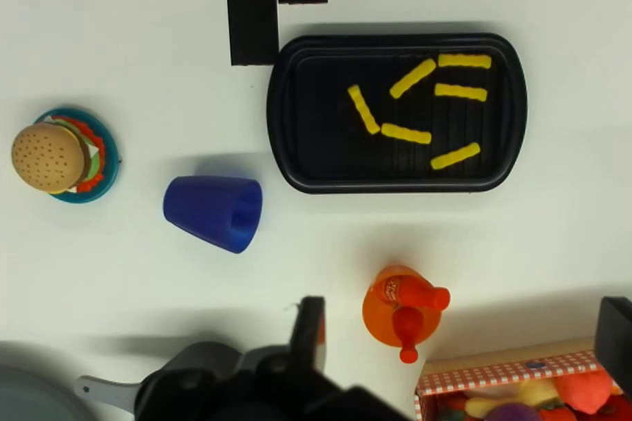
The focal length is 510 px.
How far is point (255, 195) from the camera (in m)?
0.528
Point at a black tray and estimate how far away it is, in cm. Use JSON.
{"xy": [336, 159], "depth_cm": 53.1}
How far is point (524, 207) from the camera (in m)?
0.549
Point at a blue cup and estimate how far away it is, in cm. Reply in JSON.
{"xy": [211, 201], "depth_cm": 48.6}
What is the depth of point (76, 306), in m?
0.580
